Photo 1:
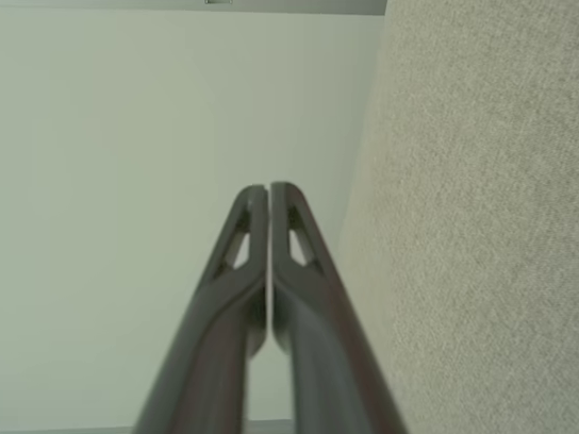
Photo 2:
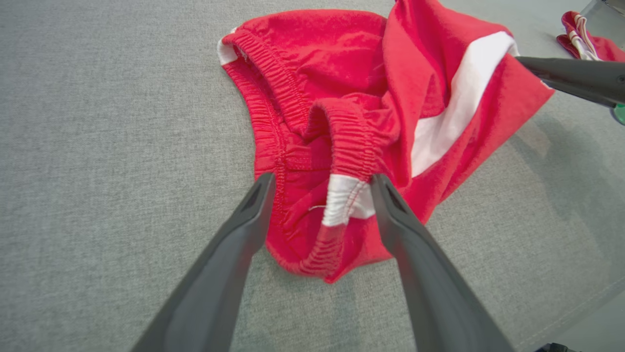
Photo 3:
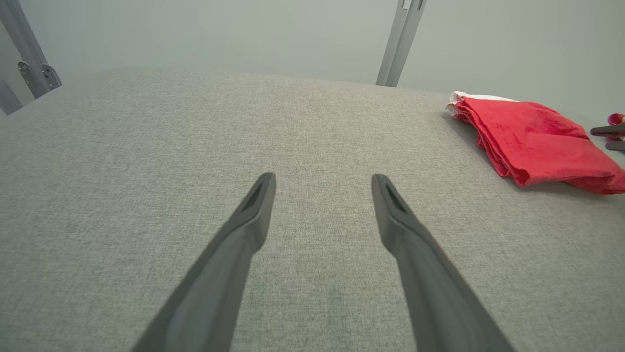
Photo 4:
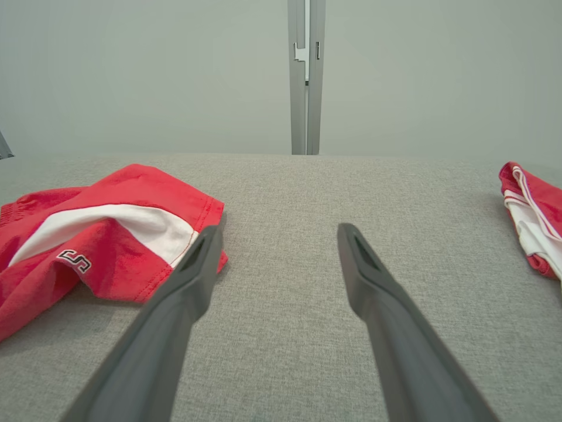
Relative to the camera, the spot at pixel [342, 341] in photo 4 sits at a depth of 19 centimetres.
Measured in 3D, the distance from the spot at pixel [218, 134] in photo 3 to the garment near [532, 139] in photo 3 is 34 centimetres.
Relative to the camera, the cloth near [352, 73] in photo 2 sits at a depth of 18 centimetres.
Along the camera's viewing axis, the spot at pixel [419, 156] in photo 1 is 31 centimetres out.
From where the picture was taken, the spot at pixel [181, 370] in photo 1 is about 7 centimetres away.
